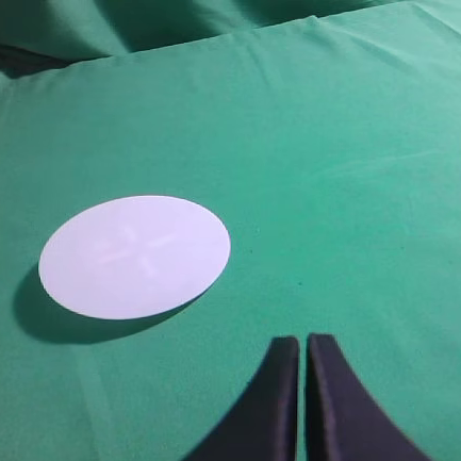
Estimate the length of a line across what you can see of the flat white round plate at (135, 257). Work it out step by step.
Actual span ≈ 11.9 cm
Edge pixels: (40, 275), (229, 239)
Span in pixels = sqrt((229 - 40)^2 + (275 - 239)^2) = 192 px
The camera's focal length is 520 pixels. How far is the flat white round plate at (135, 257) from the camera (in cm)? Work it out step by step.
Distance from the camera = focal length * actual span / span in pixels = 520 * 11.9 / 192 = 32.2 cm
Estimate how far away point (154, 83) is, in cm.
57.7
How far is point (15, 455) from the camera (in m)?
0.249
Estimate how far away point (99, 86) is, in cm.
58.4
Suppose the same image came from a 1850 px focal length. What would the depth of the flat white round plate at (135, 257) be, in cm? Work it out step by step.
Distance from the camera = focal length * actual span / span in pixels = 1850 * 11.9 / 192 = 114.7 cm
